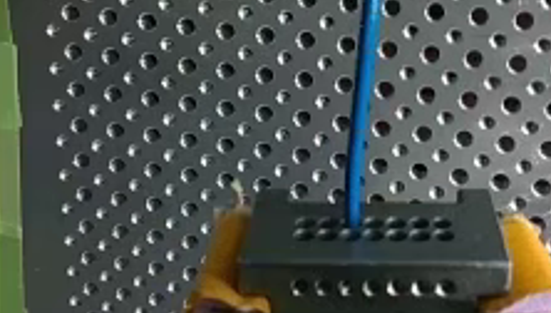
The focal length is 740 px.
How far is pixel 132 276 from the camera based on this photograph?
1.437ft

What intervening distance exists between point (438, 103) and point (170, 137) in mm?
141

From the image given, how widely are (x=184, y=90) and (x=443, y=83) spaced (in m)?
0.130

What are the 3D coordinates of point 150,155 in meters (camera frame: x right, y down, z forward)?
(-0.065, -0.001, 0.404)

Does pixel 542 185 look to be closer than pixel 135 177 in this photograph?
Yes

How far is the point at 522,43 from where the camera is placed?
12.86 inches

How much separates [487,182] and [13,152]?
25.5cm

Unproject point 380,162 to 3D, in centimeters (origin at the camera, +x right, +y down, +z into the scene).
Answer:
(5.3, 0.3, 37.6)

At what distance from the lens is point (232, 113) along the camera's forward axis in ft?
1.261

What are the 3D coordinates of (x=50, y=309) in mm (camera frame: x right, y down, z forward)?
(-131, 89, 464)

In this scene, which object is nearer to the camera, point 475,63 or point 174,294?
point 475,63

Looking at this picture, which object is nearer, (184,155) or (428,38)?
(428,38)

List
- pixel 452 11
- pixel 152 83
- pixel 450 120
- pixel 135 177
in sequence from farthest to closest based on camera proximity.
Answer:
pixel 135 177 → pixel 152 83 → pixel 450 120 → pixel 452 11

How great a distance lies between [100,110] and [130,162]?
31 mm

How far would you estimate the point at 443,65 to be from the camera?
341mm

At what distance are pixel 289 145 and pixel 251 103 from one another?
2.8cm

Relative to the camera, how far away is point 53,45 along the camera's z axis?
1.294 feet

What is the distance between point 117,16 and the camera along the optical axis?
1.239ft

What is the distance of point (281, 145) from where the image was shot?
0.380 meters

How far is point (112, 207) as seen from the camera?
423 mm

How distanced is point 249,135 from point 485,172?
0.120 metres

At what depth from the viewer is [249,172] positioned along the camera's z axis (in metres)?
0.391

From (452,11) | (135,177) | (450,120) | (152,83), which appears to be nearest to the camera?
(452,11)
